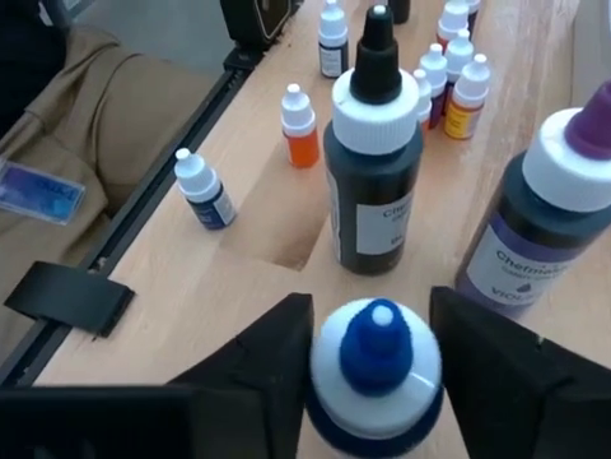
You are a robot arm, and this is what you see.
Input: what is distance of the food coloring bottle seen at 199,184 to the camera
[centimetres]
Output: 18.8 centimetres
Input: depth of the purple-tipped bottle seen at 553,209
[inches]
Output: 4.6 inches
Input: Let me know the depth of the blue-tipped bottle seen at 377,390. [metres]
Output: 0.079 metres
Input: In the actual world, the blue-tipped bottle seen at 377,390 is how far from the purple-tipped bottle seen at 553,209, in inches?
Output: 3.0 inches
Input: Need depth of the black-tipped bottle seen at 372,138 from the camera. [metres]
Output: 0.125 metres
